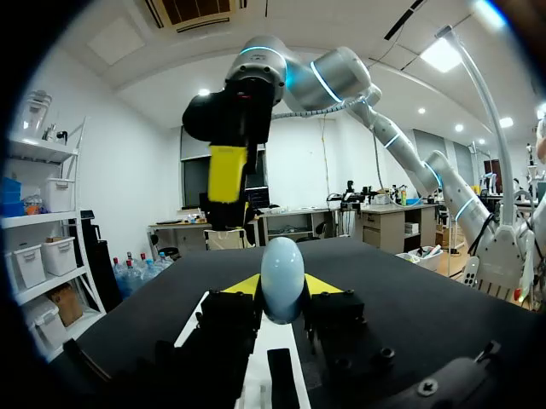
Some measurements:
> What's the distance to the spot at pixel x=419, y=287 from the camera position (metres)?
0.237
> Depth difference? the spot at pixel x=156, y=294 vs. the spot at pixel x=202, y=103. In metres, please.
0.116
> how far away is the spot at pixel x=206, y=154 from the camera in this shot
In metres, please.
2.940
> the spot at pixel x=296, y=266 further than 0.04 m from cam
yep
